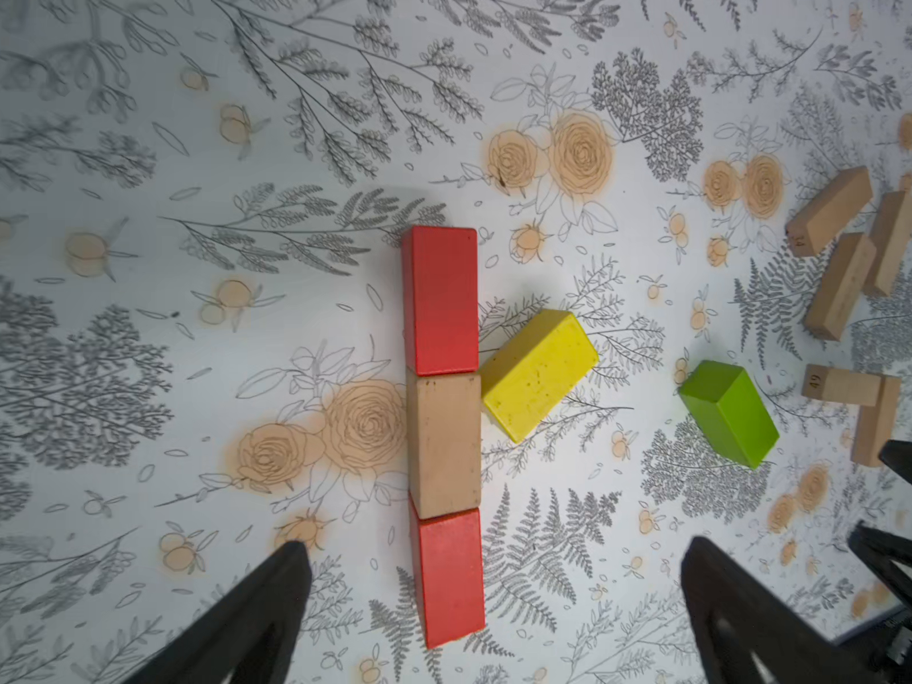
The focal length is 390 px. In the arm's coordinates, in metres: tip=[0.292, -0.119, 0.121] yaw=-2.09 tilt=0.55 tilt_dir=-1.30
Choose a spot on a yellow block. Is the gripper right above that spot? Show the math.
Yellow block: at (539, 373)
Where the gripper would land: (420, 450)
Error right in the image ≈ 0.056 m
Error up in the image ≈ 0.027 m
Image right, in the arm's axes = (cos(yaw), sin(yaw)) = (cos(-2.09), sin(-2.09)) = (-0.496, -0.868)
Image up, in the arm's axes = (-sin(yaw), cos(yaw)) = (0.868, -0.496)
Move = error right × image right + error up × image up = 0.056 × (-0.496, -0.868) + 0.027 × (0.868, -0.496) = (-0.004, -0.062) m
New position = tip + move = (0.292, -0.119) + (-0.004, -0.062) = (0.288, -0.181) m
Length of the move = √((-0.004)² + (-0.062)²) = 0.062 m
Lined up (within 0.02 m)? 0.062 ≥ 0.02, so no
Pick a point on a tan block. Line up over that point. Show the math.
Tan block: at (444, 443)
Where the gripper would land: (420, 450)
Error right in the image ≈ 0.011 m
Error up in the image ≈ 0.001 m
Image right, in the arm's axes = (cos(yaw), sin(yaw)) = (cos(-2.09), sin(-2.09)) = (-0.496, -0.868)
Image up, in the arm's axes = (-sin(yaw), cos(yaw)) = (0.868, -0.496)
Move = error right × image right + error up × image up = 0.011 × (-0.496, -0.868) + 0.001 × (0.868, -0.496) = (-0.005, -0.010) m
New position = tip + move = (0.292, -0.119) + (-0.005, -0.010) = (0.287, -0.129) m
Length of the move = √((-0.005)² + (-0.010)²) = 0.011 m
Lined up before the move (within 0.02 m)? 0.011 < 0.02, so yes
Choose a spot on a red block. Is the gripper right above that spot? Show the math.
Red block: at (440, 299)
Where the gripper would land: (420, 450)
Error right in the image ≈ 0.010 m
Error up in the image ≈ 0.060 m
Image right, in the arm's axes = (cos(yaw), sin(yaw)) = (cos(-2.09), sin(-2.09)) = (-0.496, -0.868)
Image up, in the arm's axes = (-sin(yaw), cos(yaw)) = (0.868, -0.496)
Move = error right × image right + error up × image up = 0.010 × (-0.496, -0.868) + 0.060 × (0.868, -0.496) = (0.047, -0.038) m
New position = tip + move = (0.292, -0.119) + (0.047, -0.038) = (0.339, -0.157) m
Length of the move = √(0.047² + (-0.038)²) = 0.060 m
Lined up (within 0.02 m)? 0.060 ≥ 0.02, so no
